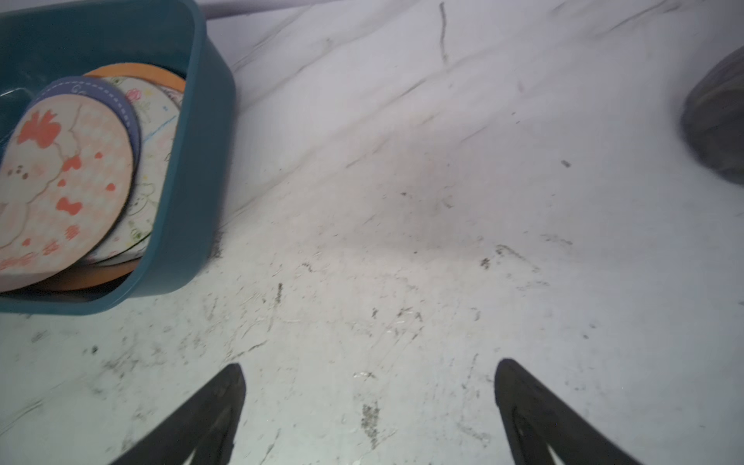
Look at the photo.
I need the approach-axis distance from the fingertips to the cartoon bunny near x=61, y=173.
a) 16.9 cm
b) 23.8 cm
a
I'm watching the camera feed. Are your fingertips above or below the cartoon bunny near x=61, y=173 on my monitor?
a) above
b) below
b
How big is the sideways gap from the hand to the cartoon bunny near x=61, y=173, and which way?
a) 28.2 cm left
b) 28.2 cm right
a
